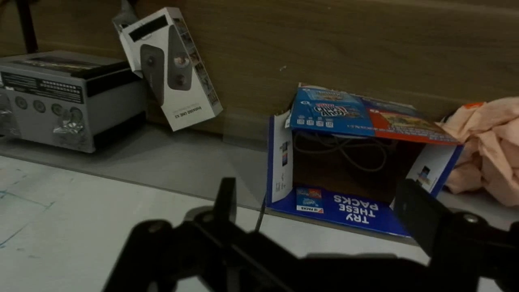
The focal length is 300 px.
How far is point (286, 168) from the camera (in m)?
0.499
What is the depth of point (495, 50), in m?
0.547
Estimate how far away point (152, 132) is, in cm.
73.5
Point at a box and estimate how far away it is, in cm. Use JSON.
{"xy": [321, 190], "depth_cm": 56.0}
